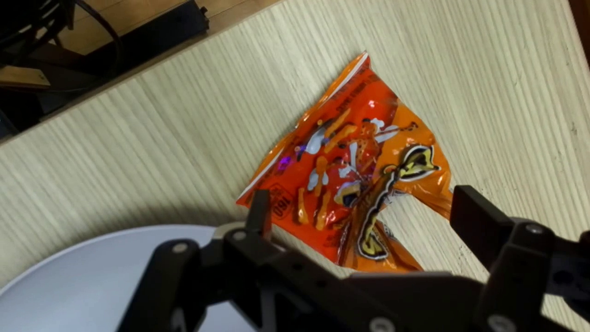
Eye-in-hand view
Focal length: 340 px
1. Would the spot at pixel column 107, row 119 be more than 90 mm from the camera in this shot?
yep
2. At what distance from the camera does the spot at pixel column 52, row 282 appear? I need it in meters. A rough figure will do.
~0.19 m
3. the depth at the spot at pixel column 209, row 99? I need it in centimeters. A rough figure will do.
~20 cm
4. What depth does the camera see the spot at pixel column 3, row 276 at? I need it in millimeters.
~196 mm
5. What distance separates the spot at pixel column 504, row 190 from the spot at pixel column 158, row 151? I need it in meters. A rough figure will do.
~0.24 m
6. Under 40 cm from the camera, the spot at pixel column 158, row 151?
yep
